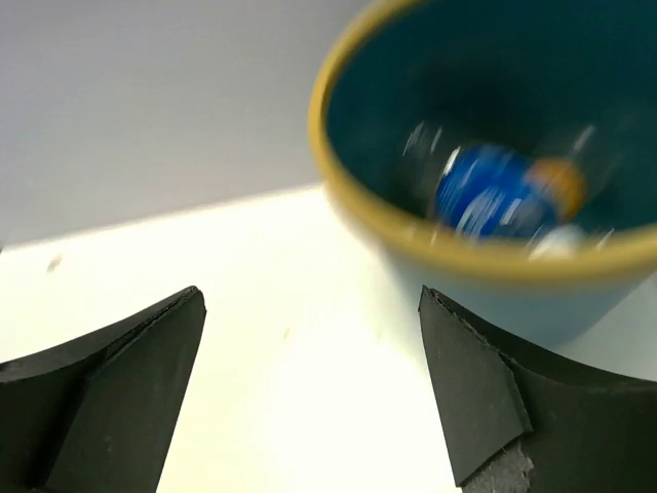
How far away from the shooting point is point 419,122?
35.6 cm

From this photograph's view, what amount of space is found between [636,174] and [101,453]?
37.8cm

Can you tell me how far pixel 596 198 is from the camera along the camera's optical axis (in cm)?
35.1

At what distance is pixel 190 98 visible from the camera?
46.0 centimetres

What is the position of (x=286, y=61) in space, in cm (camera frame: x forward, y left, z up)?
(41.8, 4.4, 20.0)

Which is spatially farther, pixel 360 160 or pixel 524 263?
pixel 360 160

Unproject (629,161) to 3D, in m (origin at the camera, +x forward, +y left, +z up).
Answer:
(0.312, -0.236, 0.071)

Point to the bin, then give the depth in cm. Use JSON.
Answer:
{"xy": [411, 243], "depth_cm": 17.9}

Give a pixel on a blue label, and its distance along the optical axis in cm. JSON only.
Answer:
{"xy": [485, 196], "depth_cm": 31.0}

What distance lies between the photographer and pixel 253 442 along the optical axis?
0.44m

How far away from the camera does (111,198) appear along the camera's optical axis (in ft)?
2.03

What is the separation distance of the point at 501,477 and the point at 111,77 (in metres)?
0.51

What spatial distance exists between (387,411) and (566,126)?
319 mm

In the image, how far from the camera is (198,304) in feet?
0.48

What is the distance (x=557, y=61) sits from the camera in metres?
0.31

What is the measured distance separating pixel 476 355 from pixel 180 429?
1.559 feet

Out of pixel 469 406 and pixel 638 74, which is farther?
pixel 638 74

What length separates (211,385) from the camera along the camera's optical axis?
49.0 cm

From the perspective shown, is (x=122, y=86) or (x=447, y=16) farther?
(x=122, y=86)
